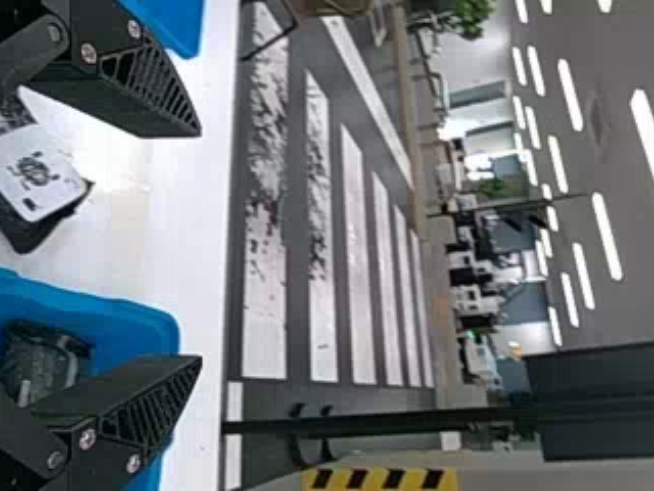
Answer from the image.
- What's the 3D distance pixel (66, 309) to pixel (295, 264)? Reply in plain English.
- Somewhere around 2.32 meters.
- In terms of distance from the camera, does pixel (417, 440) exceed pixel (66, 309)?
- Yes
- How far do you reckon pixel (452, 414) is from pixel (644, 254)? Reply in plain English.
- I'd say 4.57 meters.
- If you measured straight from pixel (417, 440) to pixel (622, 23) with a ruler, what would you get? Reply in plain English.
- I get 4.89 meters.
- From the camera, how far is pixel (295, 264)? Reply in plain English.
- 2.67 meters.
- I'd like the distance from the camera to pixel (452, 414). Reply in plain English.
- It's 1.44 meters away.
- What distance is pixel (644, 254) from the camera at? Reply in plain English.
- Roughly 4.72 meters.
- i need the depth for pixel (195, 185)
Reply in plain English.
- About 0.63 meters.
